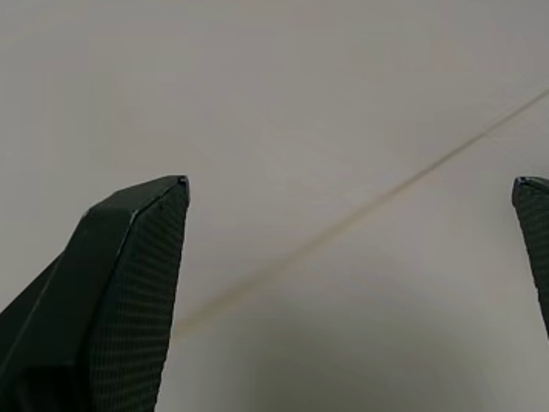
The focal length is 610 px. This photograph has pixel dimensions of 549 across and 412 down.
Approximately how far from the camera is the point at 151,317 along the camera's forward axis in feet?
0.265

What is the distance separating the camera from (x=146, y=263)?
79mm

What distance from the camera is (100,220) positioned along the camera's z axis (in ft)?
0.251

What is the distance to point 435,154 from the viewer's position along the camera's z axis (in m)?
0.355

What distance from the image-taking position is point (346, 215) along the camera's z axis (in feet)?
1.069

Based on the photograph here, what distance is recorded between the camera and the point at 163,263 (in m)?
0.088

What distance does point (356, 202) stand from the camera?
1.093 feet

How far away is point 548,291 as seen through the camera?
0.092 metres

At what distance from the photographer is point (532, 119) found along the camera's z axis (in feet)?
1.210
